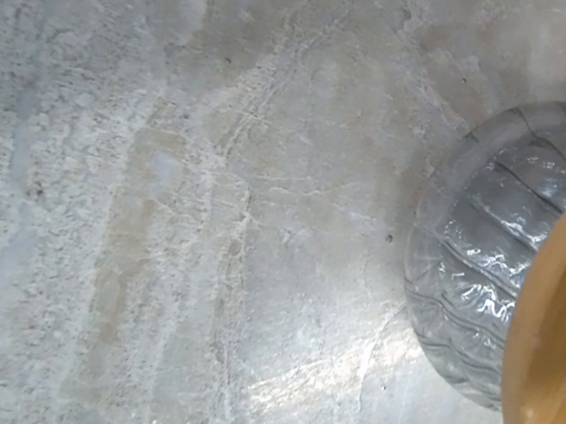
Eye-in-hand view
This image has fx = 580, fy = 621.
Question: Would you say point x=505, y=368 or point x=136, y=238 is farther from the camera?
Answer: point x=136, y=238

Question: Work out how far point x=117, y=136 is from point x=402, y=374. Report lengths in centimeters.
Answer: 12.7

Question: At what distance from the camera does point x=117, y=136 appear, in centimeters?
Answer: 20.6

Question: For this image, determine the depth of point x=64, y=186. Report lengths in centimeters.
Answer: 20.9

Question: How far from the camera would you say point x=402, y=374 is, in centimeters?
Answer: 22.8

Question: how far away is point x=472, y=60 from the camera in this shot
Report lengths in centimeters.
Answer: 20.4

